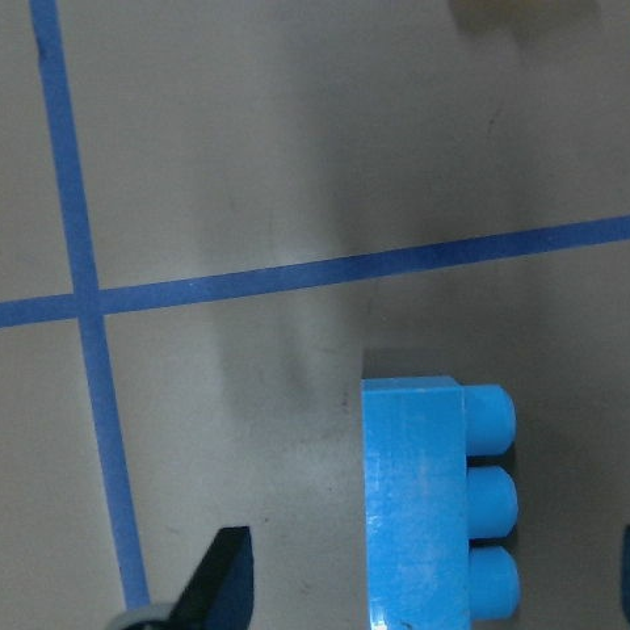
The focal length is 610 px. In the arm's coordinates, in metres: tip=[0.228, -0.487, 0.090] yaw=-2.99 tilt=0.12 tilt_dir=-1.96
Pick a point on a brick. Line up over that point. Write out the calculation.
Brick: at (431, 504)
Going straight down, the gripper lands at: (420, 478)
Gap right in the image ≈ 0.004 m
Gap up in the image ≈ -0.010 m
Image right, in the arm's axes = (cos(yaw), sin(yaw)) = (cos(-2.99), sin(-2.99)) = (-0.989, -0.151)
Image up, in the arm's axes = (-sin(yaw), cos(yaw)) = (0.151, -0.989)
Move = gap right · image right + gap up · image up = 0.004 · (-0.989, -0.151) + (-0.010) · (0.151, -0.989) = (-0.005, 0.009) m
New position = tip + move = (0.228, -0.487) + (-0.005, 0.009) = (0.223, -0.478) m
Length of the move = √((-0.005)² + 0.009²) = 0.010 m
Lined up before the move (within 0.02 m)? 0.010 < 0.02, so yes
